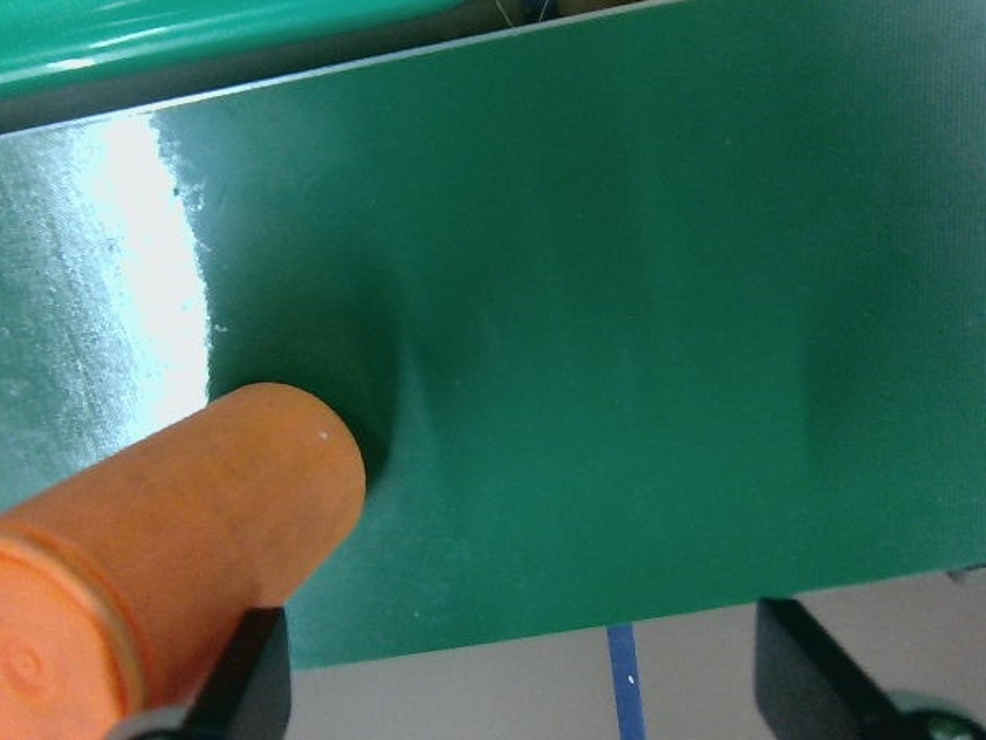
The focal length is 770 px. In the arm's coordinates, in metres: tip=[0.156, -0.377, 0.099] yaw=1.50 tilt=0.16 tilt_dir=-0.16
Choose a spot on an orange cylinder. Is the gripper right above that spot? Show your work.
Orange cylinder: at (177, 543)
Going straight down, the gripper lands at: (508, 533)
Gap right in the image ≈ -0.058 m
Gap up in the image ≈ 0.033 m
Image right, in the arm's axes = (cos(yaw), sin(yaw)) = (cos(1.50), sin(1.50)) = (0.071, 0.997)
Image up, in the arm's axes = (-sin(yaw), cos(yaw)) = (-0.997, 0.071)
Move = gap right · image right + gap up · image up = -0.058 · (0.071, 0.997) + 0.033 · (-0.997, 0.071) = (-0.037, -0.055) m
Goal = tip + move = (0.156, -0.377) + (-0.037, -0.055) = (0.119, -0.432) m
Length of the move = √((-0.037)² + (-0.055)²) = 0.066 m
Lined up (within 0.02 m)? 0.066 ≥ 0.02, so no
